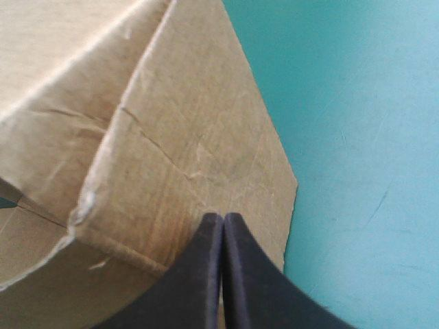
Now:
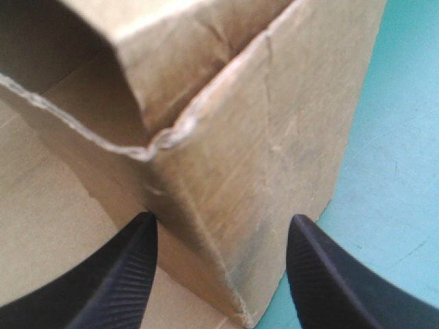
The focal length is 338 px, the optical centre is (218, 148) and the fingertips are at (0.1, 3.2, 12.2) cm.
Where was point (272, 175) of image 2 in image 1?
[206, 195]
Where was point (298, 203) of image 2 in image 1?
[257, 205]
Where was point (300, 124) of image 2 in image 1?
[209, 146]
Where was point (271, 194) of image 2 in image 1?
[217, 209]
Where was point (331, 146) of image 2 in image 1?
[261, 146]
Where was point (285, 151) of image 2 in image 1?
[208, 172]
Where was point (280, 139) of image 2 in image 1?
[195, 166]
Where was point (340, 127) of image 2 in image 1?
[260, 128]
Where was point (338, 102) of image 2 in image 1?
[239, 113]
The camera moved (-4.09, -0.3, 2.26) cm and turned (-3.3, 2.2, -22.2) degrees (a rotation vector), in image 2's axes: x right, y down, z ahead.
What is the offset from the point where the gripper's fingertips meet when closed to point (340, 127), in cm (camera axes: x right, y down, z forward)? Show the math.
Match in image 1: (260, 128)
Lens distortion: small
With the camera's turn undone = (260, 128) rotated by (3.3, -2.2, 22.2) degrees = (255, 124)
Shift in x = 255 − 340 = -85 px
Pixels from centre = 255 − 218 = 37 px
Depth = (focal length × move right − pixels from centre × move ahead) ÷ shift = (338 × (-4.09) − 37 × 2.26) ÷ (-85) = (-1382.42 − 83.62) ÷ (-85) = -1466.04 ÷ (-85) = 17.2 cm
Right of the camera = (x − centre x) × depth ÷ focal length = (340 − 218) × 17.2 ÷ 338 = 6.2 cm
Down from the camera = (y − centre y) × depth ÷ focal length = (127 − 148) × 17.2 ÷ 338 = -1.1 cm
Offset = (right, down, depth) − fingertips = (6.2, -1.1, 17.2) − (0.1, 3.2, 12.2) = (6.1, -4.3, 5.0) cm
If I closed now, would that point be between the fingertips? no
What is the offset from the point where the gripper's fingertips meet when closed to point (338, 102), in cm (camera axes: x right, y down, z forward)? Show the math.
Match in image 1: (239, 113)
Lens distortion: small
With the camera's turn undone = (239, 113) rotated by (3.3, -2.2, 22.2) degrees = (242, 102)
Shift in x = 242 − 338 = -96 px
Pixels from centre = 242 − 218 = 24 px
Depth = (focal length × move right − pixels from centre × move ahead) ÷ shift = (338 × (-4.09) − 24 × 2.26) ÷ (-96) = (-1382.42 − 54.24) ÷ (-96) = -1436.66 ÷ (-96) = 15.0 cm
Right of the camera = (x − centre x) × depth ÷ focal length = (338 − 218) × 15.0 ÷ 338 = 5.3 cm
Down from the camera = (y − centre y) × depth ÷ focal length = (102 − 148) × 15.0 ÷ 338 = -2.0 cm
Offset = (right, down, depth) − fingertips = (5.3, -2.0, 15.0) − (0.1, 3.2, 12.2) = (5.2, -5.2, 2.8) cm
If I closed now, would that point be between the fingertips? no
